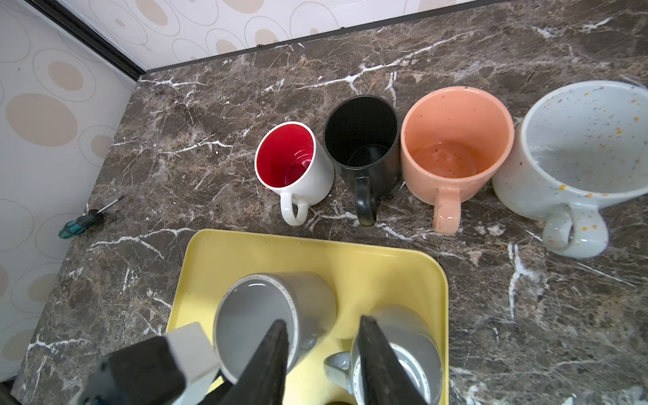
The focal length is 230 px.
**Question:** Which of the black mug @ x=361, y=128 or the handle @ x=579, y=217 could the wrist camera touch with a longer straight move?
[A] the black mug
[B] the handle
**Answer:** [A] the black mug

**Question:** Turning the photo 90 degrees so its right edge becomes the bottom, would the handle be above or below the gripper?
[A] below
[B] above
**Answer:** [A] below

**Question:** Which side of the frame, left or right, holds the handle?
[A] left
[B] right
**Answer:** [B] right

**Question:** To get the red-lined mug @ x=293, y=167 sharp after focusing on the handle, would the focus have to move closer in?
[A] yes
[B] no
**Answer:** [B] no

